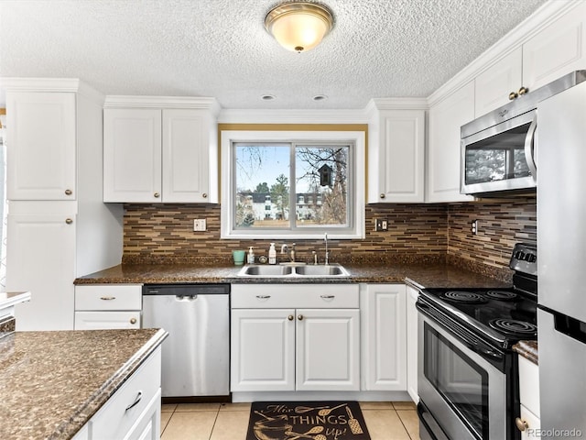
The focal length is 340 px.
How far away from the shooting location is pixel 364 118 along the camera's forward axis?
9.58 feet

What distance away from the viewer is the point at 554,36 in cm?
141

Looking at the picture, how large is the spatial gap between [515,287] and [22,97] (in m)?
3.31

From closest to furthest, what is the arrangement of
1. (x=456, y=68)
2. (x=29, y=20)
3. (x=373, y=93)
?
(x=29, y=20)
(x=456, y=68)
(x=373, y=93)

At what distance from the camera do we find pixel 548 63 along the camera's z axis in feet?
4.75

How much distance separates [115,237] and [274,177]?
144 centimetres

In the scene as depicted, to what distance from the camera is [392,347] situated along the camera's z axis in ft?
7.61

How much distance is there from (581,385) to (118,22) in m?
2.14

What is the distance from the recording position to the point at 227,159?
2.95 m

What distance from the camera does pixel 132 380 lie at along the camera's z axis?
96 cm

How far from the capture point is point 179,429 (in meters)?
2.07

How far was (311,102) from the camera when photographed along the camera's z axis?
105 inches

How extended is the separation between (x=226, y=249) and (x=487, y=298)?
199cm

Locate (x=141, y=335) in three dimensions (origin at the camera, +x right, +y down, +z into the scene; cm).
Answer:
(-53, 40, 116)

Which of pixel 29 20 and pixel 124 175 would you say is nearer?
pixel 29 20

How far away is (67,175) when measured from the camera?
230cm

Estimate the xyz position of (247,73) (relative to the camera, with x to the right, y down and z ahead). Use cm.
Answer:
(-29, -93, 215)

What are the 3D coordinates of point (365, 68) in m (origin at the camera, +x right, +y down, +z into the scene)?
(0.45, -0.93, 2.07)

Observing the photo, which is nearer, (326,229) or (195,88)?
(195,88)

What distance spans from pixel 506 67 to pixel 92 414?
2187mm

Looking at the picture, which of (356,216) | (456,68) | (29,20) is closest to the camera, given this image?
(29,20)

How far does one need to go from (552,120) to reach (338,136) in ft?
7.20

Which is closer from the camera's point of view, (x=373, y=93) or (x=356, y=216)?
(x=373, y=93)
